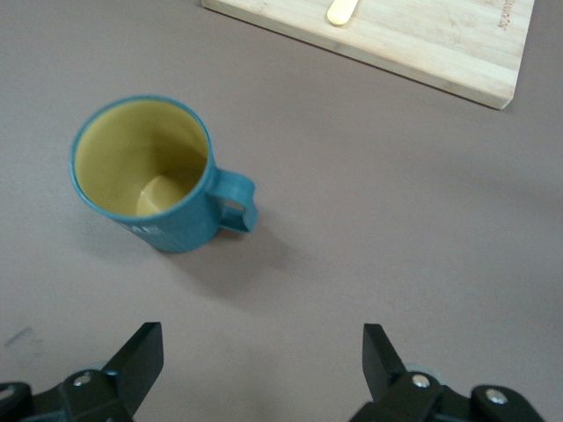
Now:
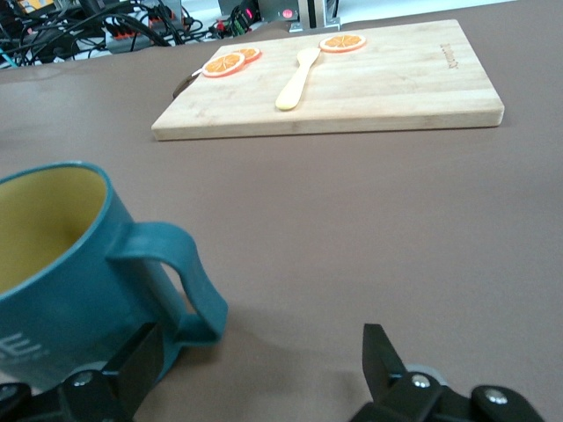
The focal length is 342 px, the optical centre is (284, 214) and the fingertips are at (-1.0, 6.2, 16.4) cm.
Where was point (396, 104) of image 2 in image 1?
[432, 57]
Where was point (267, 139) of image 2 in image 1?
[309, 48]
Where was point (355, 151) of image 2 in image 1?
[380, 94]
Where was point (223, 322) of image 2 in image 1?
[253, 223]
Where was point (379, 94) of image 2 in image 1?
[423, 37]
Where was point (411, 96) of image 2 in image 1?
[448, 52]
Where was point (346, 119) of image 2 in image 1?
[384, 57]
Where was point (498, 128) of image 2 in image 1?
[499, 112]
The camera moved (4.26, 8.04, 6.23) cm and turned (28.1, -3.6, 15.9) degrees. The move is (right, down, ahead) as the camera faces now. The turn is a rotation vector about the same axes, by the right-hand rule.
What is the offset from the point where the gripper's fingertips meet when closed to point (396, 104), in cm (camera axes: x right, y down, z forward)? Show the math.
In image 1: (432, 57)
Lens distortion: small
Without the rotation = (432, 57) rotated by (-28.1, 3.6, -15.9) degrees = (417, 198)
Parallax in y = 198 − 104 = 94 px
Pixels from centre = 198 − 214 = -16 px
Depth = (focal length × move down − pixels from centre × move ahead) / parallax = (342 × 8.04 − (-16) × 6.23) / 94 = (2749.68 − (-99.68)) / 94 = 2849.36 / 94 = 30.3 cm
Right of the camera ≈ 10.0 cm
Down from the camera ≈ -9.9 cm
From the fingertips = (right, down, depth) − fingertips = (10.0, -9.9, 30.3) − (-1.0, 6.2, 16.4) = (11.0, -16.1, 13.9) cm
Between the fingers? no
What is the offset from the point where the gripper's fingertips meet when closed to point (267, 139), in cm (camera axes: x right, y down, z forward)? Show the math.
In image 1: (309, 48)
Lens distortion: small
Without the rotation = (309, 48) rotated by (-28.1, 3.6, -15.9) degrees = (307, 222)
Parallax in y = 222 − 139 = 83 px
Pixels from centre = 222 − 214 = 8 px
Depth = (focal length × move down − pixels from centre × move ahead) / parallax = (342 × 8.04 − 8 × 6.23) / 83 = (2749.68 − 49.84) / 83 = 2699.84 / 83 = 32.5 cm
Right of the camera = (x − centre x) × depth / focal length = (267 − 284) × 32.5 / 342 = -1.6 cm
Down from the camera = (y − centre y) × depth / focal length = (139 − 214) × 32.5 / 342 = -7.1 cm
From the fingertips = (right, down, depth) − fingertips = (-1.6, -7.1, 32.5) − (-1.0, 6.2, 16.4) = (-0.6, -13.3, 16.1) cm
Between the fingers? no
